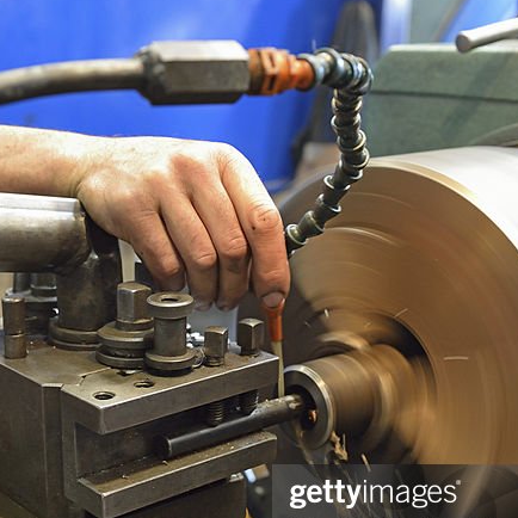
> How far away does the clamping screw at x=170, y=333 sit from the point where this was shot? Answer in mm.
732
